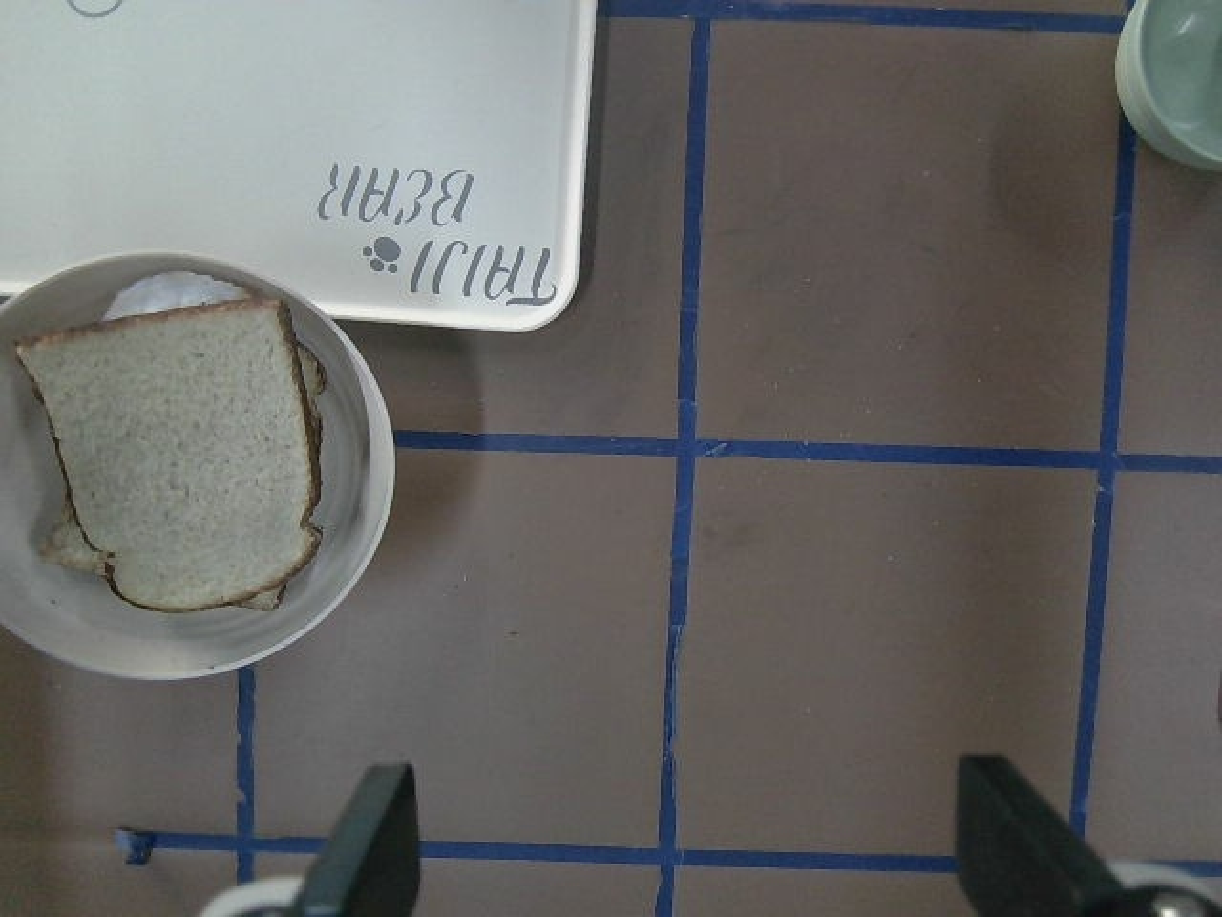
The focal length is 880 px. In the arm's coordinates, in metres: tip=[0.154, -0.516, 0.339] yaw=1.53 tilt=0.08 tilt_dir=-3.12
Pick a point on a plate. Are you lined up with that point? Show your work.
Plate: at (65, 612)
Spot straight below the gripper: (642, 553)
Offset right in the image ≈ -0.277 m
Offset up in the image ≈ -0.014 m
Image right, in the arm's axes = (cos(yaw), sin(yaw)) = (cos(1.53), sin(1.53)) = (0.041, 0.999)
Image up, in the arm's axes = (-sin(yaw), cos(yaw)) = (-0.999, 0.041)
Move = offset right × image right + offset up × image up = -0.277 × (0.041, 0.999) + (-0.014) × (-0.999, 0.041) = (0.003, -0.277) m
Target = tip + move = (0.154, -0.516) + (0.003, -0.277) = (0.157, -0.793) m
Distance to move = √(0.003² + (-0.277)²) = 0.277 m
Lined up (within 0.02 m)? 0.277 ≥ 0.02, so no
